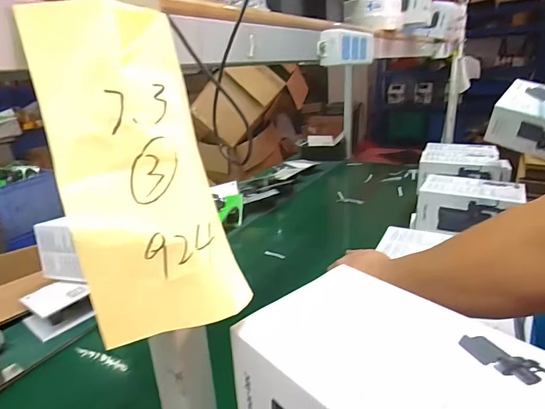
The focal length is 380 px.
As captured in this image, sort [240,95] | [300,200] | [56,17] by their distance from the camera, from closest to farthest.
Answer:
[56,17] → [300,200] → [240,95]

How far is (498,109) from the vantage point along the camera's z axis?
102.2 cm

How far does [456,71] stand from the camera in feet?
6.14

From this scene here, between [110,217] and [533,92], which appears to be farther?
[533,92]

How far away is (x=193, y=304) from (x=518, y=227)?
0.29 metres

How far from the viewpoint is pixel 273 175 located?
1879mm

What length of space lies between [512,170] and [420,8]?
830 mm

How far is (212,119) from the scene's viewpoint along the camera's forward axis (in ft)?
7.85

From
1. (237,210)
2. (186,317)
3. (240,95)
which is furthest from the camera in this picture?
(240,95)

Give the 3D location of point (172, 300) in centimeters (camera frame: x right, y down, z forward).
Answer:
(-7.1, 6.9, 27.0)

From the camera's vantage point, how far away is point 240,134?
8.247 feet

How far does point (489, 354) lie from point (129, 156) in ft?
0.94

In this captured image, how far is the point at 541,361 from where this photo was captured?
0.860 feet

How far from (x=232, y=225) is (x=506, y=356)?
1187mm

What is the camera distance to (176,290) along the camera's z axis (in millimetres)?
268

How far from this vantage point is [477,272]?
0.39 metres

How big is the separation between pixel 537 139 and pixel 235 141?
1813 millimetres

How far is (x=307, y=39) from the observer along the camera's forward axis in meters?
0.57

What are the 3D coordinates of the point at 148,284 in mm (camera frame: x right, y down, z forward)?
(-86, 55, 260)

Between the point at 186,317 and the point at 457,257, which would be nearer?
the point at 186,317

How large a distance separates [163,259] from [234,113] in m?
2.27

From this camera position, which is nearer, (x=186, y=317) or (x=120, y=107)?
(x=120, y=107)

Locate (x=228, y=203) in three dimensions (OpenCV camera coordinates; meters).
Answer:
(-0.164, -0.005, 1.413)
